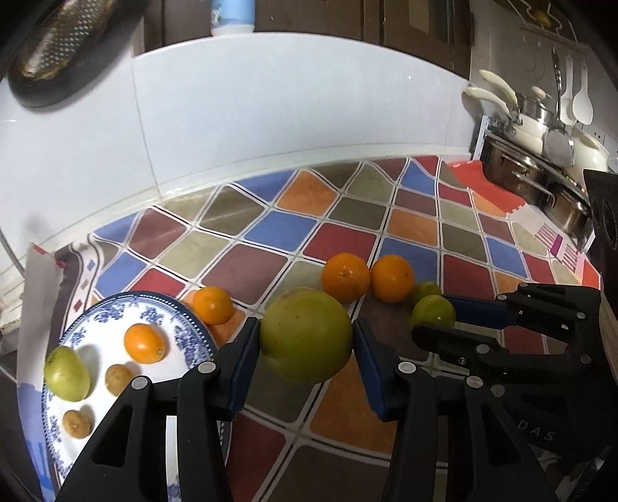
| point (130,333) vs point (238,212) farther | point (238,212) |
| camera distance point (271,125) minus point (279,83) | 0.04 m |
| sensor-to-point (271,239) distance | 0.27 m |
| deeper of point (324,462) and point (138,341) | point (138,341) |
| point (271,239) / point (138,341) distance | 0.18 m |
